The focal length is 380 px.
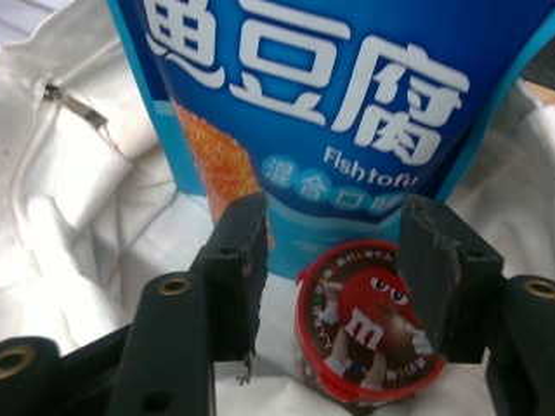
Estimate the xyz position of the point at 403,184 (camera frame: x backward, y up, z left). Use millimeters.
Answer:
(-141, 9, -48)

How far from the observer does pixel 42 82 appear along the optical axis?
21.8 cm

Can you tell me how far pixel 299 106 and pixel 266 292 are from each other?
13.3 centimetres

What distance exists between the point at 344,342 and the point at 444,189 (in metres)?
0.073

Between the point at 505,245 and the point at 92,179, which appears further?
the point at 92,179

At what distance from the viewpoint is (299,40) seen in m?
0.121

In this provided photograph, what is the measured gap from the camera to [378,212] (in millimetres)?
155

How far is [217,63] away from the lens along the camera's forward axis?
0.450 ft

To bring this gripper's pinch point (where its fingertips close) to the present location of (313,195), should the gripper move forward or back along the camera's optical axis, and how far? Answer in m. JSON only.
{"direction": "forward", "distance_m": 0.043}

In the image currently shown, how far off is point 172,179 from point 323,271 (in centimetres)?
14.1

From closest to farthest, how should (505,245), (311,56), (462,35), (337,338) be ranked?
(462,35) < (311,56) < (337,338) < (505,245)

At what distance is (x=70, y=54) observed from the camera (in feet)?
0.696

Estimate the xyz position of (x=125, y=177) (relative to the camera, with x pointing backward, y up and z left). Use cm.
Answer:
(-25.2, 2.0, 9.9)

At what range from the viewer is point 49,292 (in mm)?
178

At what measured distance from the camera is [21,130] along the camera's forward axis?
0.211m

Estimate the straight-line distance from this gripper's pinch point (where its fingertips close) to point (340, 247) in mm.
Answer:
58

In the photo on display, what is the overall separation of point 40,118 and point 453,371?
254 millimetres

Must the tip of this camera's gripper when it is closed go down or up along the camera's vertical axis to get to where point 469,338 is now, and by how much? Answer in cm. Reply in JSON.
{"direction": "down", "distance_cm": 2.0}

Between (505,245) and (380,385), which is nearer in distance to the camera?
(380,385)

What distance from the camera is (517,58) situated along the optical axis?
0.097m

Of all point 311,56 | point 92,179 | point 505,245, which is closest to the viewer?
point 311,56

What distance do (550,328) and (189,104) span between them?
0.146m

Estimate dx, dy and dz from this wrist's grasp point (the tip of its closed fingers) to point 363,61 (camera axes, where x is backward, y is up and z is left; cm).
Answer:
(-0.4, 5.2, -1.2)

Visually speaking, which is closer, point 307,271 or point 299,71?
point 299,71

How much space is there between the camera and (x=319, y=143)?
13.9 cm

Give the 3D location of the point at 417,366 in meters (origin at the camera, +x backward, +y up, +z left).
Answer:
(-0.140, -0.060, -0.053)

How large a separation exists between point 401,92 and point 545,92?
1.093 ft
